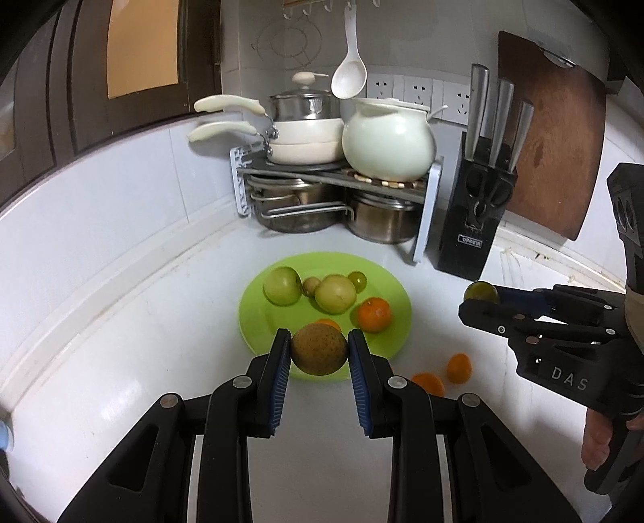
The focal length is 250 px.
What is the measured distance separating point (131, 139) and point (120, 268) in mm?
221

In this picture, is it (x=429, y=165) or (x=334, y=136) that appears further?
(x=334, y=136)

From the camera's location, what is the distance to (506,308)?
116 mm

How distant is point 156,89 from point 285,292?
1.551ft

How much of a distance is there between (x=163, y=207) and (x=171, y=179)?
5.5 cm

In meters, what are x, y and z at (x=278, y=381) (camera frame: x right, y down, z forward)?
(-0.014, 0.038, 0.081)

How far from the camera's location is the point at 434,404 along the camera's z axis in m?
0.067

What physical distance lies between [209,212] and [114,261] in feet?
0.745

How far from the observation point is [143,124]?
318mm

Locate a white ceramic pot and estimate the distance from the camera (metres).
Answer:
(388, 137), 0.298 metres

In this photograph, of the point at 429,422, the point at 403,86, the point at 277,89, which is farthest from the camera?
the point at 277,89

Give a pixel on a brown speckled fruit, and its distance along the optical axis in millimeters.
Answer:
[318,350], 106 millimeters

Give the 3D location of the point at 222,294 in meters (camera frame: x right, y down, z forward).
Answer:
(-0.145, 0.031, 0.351)

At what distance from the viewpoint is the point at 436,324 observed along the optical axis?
301 millimetres

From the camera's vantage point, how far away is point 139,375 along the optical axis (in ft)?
0.755

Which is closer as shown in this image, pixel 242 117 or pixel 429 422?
pixel 429 422

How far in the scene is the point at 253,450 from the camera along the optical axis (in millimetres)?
182

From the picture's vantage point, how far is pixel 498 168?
245mm

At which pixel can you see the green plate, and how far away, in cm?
[250, 310], 30.3 cm

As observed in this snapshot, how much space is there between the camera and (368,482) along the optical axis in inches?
6.17
